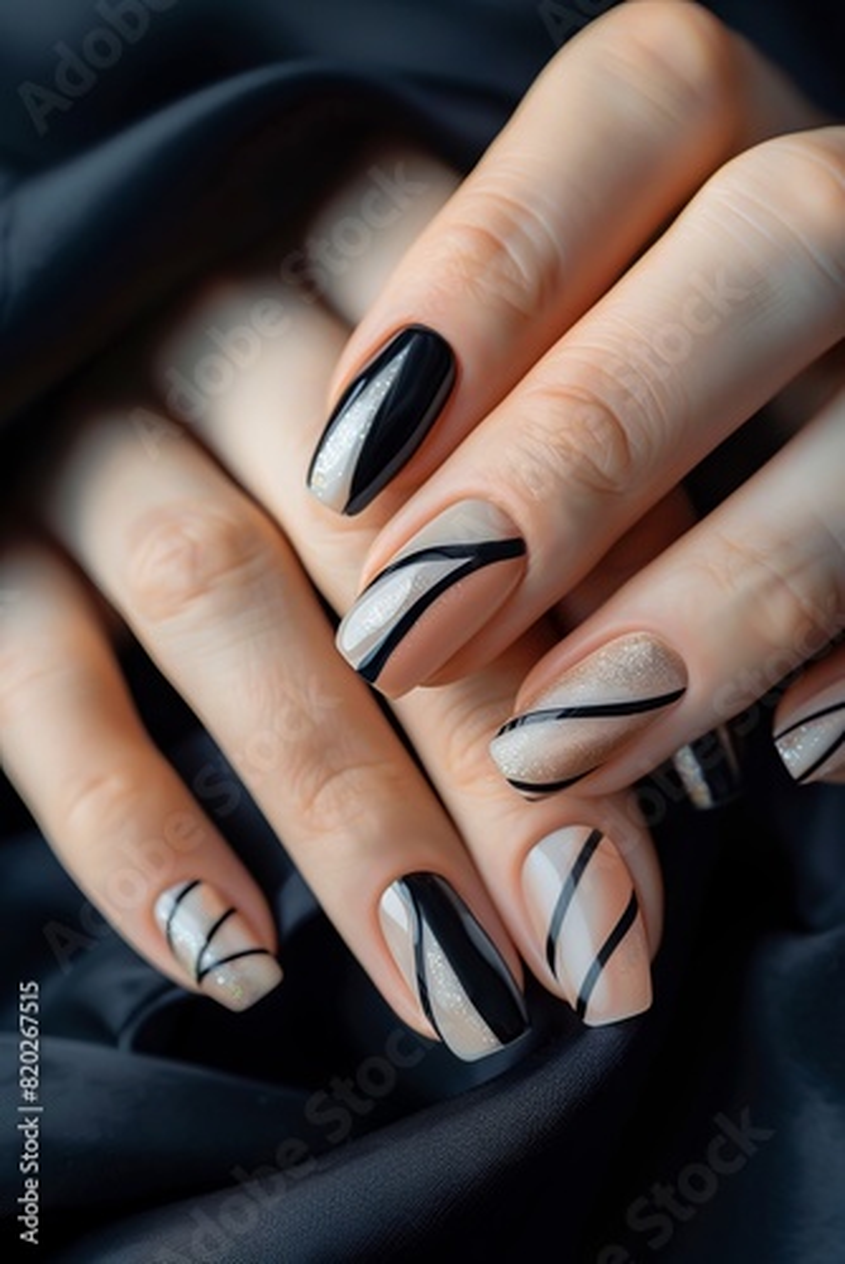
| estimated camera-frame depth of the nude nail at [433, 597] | 6.4 inches. |
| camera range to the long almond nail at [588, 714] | 6.4 inches. |
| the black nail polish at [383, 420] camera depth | 6.5 inches. |
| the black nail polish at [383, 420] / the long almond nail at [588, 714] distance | 1.2 inches. |
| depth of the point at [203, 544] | 7.1 inches. |
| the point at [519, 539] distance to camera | 6.4 inches. |
